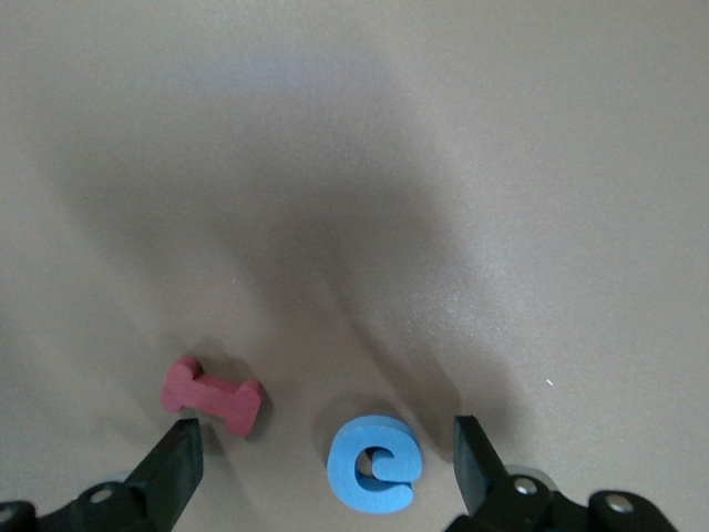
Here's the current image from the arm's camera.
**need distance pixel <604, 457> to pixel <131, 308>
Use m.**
0.168 m

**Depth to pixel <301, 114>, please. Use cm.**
13.6 cm

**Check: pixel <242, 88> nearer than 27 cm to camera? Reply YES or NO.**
YES

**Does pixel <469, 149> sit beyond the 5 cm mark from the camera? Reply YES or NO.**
YES

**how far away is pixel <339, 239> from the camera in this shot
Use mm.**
140 mm

